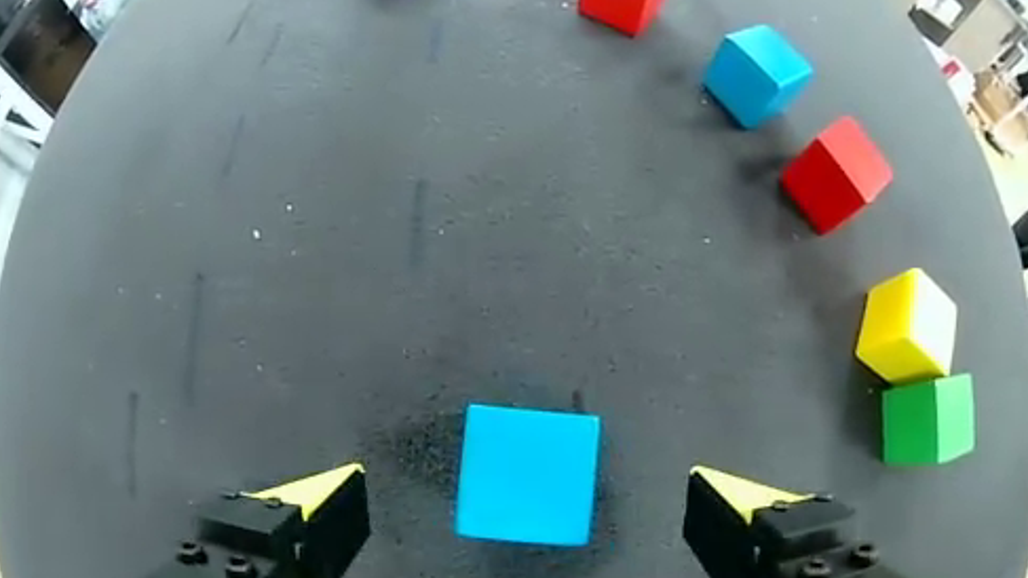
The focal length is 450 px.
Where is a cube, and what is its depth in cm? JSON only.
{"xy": [526, 471], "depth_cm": 9.4}
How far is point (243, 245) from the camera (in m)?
0.135
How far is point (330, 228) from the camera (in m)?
0.138
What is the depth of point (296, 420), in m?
0.121
